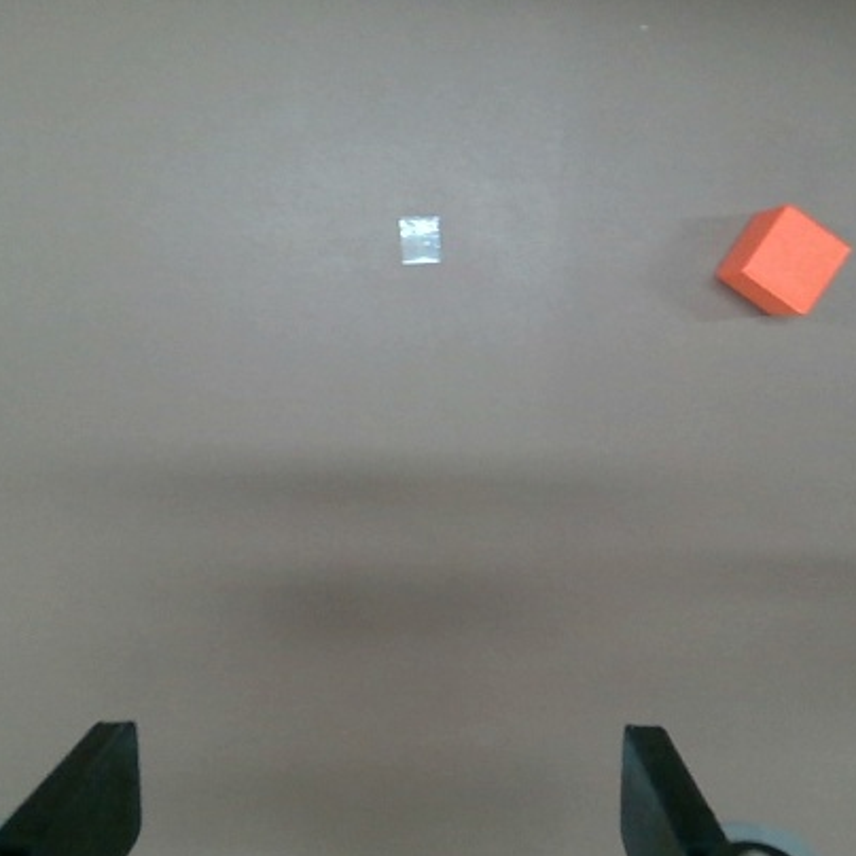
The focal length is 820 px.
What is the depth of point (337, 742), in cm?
58.2
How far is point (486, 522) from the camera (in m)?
0.563
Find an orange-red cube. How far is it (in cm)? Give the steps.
Position in the image: (782, 259)
Edge pixels: (755, 302), (813, 219)
Span in the image = √((813 − 755)² + (302 − 219)²) = 101 px
True span ≈ 5.9 cm
Distance from the camera = focal length × true span / span in the image = 820 × 5.9 / 101 = 47.9 cm
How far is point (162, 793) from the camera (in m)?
0.584
